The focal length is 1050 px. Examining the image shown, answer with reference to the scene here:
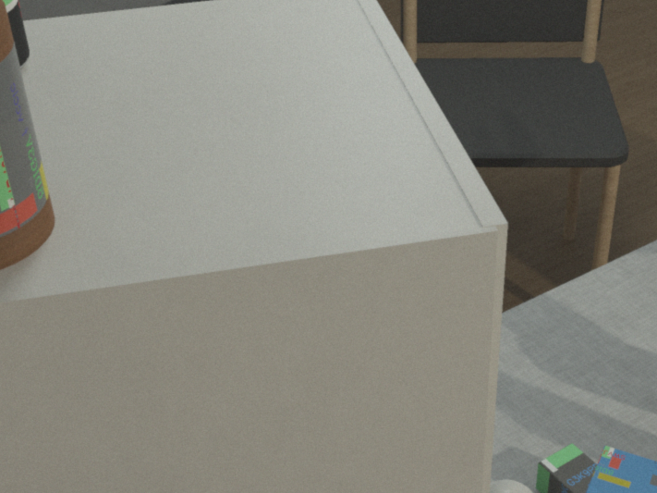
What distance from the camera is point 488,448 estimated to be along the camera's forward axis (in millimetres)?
526

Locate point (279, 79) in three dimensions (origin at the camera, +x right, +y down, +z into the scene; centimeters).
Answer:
(-2.7, -9.1, 57.1)

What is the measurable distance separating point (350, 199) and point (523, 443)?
0.751m

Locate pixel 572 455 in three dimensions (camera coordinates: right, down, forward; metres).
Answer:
(0.252, 0.216, 1.081)

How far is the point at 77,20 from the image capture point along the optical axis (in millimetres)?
648

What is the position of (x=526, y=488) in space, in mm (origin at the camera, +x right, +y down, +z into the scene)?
(193, 237, 1022)

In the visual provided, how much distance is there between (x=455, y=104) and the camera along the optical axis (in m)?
2.100

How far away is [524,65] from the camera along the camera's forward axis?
2.230m

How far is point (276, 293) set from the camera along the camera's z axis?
17.39 inches

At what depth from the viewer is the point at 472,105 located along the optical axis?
2091mm

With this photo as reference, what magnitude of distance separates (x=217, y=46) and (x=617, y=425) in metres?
0.750

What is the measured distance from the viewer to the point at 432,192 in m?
0.471

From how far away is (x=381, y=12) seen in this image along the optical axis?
63.8 cm

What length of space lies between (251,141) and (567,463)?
2.236 ft

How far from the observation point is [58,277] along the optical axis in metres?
0.431
